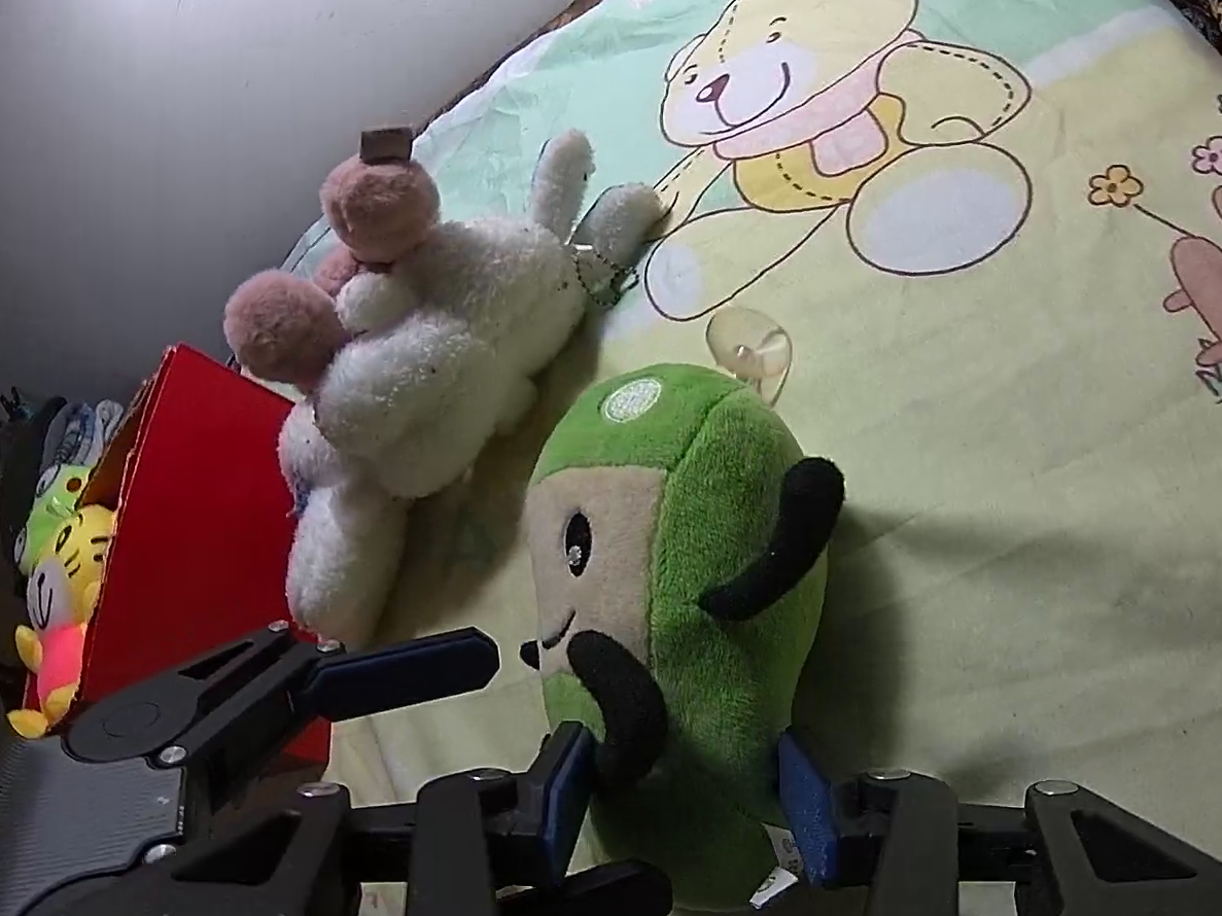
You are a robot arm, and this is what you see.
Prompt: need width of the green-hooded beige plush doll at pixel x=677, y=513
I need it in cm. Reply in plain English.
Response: The span of the green-hooded beige plush doll at pixel x=677, y=513 from edge to edge is 5.4 centimeters.

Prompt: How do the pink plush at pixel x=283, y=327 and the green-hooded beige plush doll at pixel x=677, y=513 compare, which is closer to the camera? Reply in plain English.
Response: Depth-wise, of the pink plush at pixel x=283, y=327 and the green-hooded beige plush doll at pixel x=677, y=513, the nearer is the green-hooded beige plush doll.

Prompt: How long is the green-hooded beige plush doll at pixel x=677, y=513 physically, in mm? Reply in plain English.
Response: In the real world, the longest dimension of the green-hooded beige plush doll at pixel x=677, y=513 is about 99 millimeters.

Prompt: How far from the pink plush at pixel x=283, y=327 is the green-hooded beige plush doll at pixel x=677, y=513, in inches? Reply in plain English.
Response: Measured in 3D, the distance from the green-hooded beige plush doll at pixel x=677, y=513 to the pink plush at pixel x=283, y=327 is 7.5 inches.

